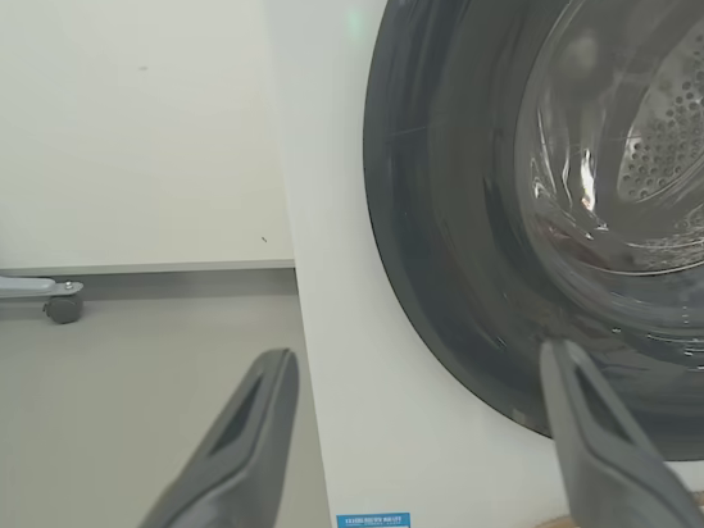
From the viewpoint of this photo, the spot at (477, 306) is 17 in away.
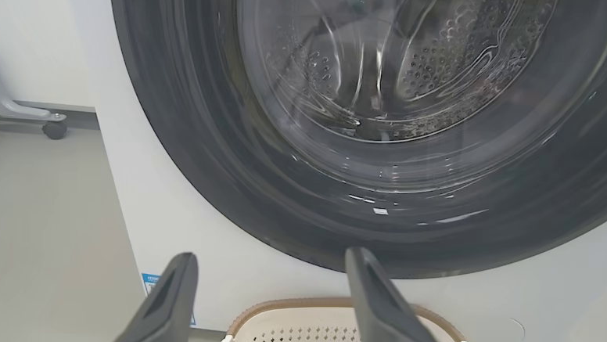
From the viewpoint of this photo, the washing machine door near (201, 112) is 14 in away.
